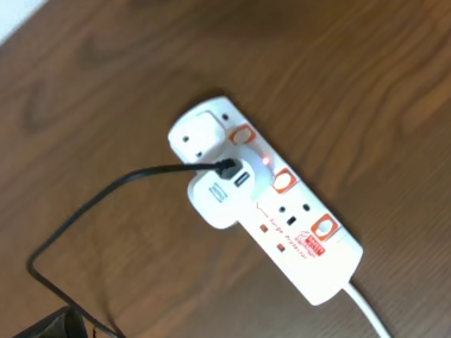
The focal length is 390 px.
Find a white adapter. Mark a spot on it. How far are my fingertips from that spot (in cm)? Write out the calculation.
Where the fingertips would meet: pixel (266, 330), depth: about 9.5 cm
White adapter: pixel (260, 195), depth: about 33.9 cm
Ahead = object depth - fingertip depth = 33.9 - 9.5 = 24.4 cm
Right of the fingertips: about -0.7 cm
Down from the fingertips: about -2.9 cm
Total distance = sqrt(ahead^2 + right^2 + down^2) = sqrt(24.4^2 + (-0.7)^2 + (-2.9)^2) = 24.6 cm
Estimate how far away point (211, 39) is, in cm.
38.1
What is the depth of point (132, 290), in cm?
37.6
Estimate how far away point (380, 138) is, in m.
0.358
